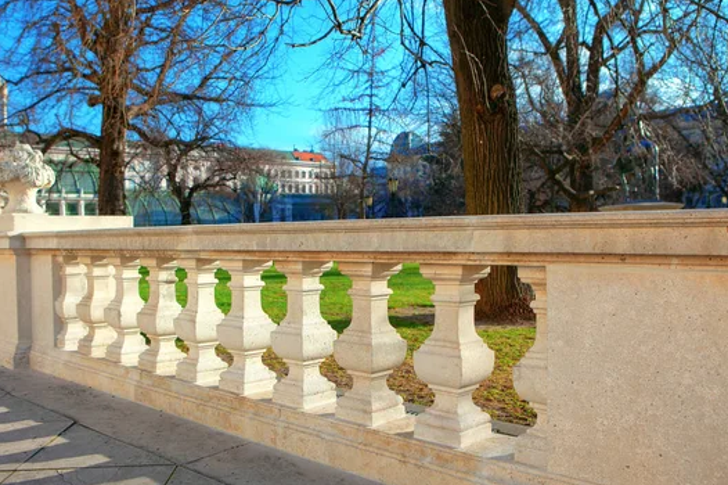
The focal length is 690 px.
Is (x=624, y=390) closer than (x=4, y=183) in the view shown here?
Yes

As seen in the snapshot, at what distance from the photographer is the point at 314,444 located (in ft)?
11.6

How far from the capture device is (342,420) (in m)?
3.44

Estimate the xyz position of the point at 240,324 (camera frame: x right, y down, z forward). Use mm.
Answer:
(-723, 480, 3985)

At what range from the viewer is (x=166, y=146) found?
738 inches

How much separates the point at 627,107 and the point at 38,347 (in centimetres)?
1025

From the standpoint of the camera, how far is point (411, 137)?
19024mm

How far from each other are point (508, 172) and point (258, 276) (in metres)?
5.90

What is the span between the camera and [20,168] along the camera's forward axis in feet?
20.6

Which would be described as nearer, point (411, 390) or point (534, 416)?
point (534, 416)

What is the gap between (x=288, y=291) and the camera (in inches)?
144

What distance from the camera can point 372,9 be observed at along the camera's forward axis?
28.0ft

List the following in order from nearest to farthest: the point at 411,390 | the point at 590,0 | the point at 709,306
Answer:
the point at 709,306, the point at 411,390, the point at 590,0

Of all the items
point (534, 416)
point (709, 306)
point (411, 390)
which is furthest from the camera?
point (411, 390)

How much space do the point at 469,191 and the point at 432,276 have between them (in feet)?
21.3

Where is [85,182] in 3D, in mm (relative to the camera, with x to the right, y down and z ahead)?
(-21691, -4680, 52925)

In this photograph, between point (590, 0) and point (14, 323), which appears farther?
point (590, 0)

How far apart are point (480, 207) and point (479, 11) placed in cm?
256

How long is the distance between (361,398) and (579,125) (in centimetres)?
1396

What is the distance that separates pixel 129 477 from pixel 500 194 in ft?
22.2

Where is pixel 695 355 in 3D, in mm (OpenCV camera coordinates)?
(1102, 375, 2308)

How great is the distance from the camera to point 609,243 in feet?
7.99

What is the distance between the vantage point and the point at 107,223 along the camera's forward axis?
683 cm
